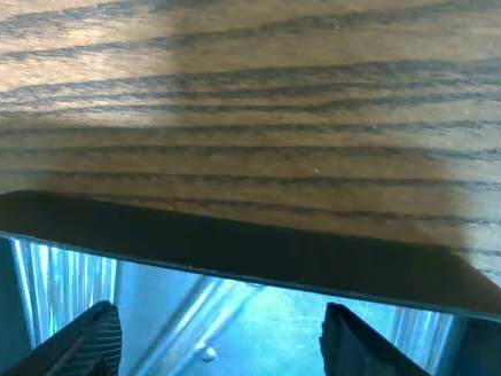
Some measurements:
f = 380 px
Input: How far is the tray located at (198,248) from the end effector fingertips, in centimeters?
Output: 2 cm
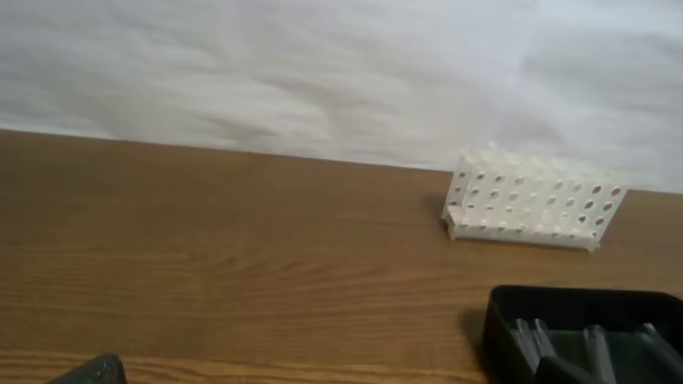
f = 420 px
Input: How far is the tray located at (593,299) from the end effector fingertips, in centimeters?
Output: 34 cm
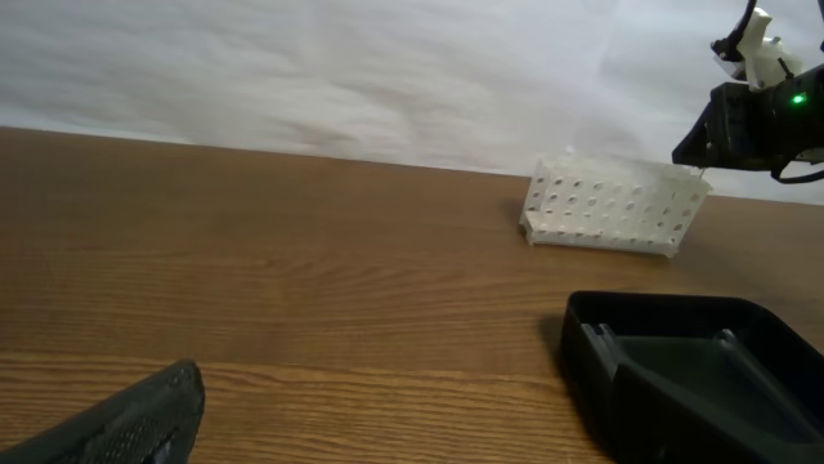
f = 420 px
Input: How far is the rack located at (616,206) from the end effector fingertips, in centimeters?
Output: 44 cm
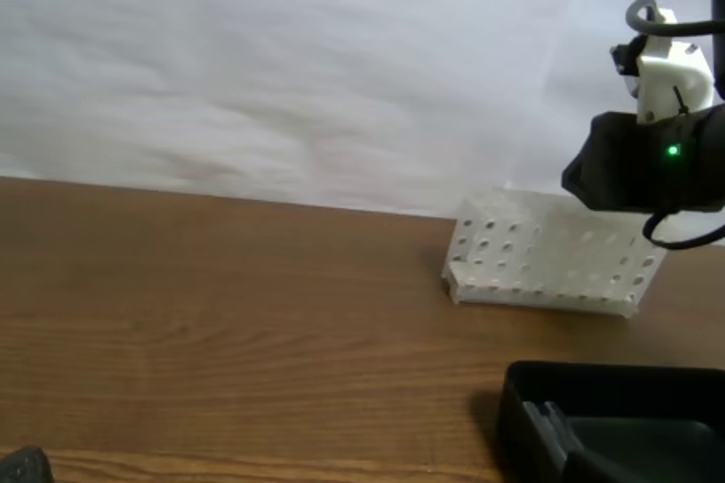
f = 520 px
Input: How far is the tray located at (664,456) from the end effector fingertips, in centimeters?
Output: 35 cm
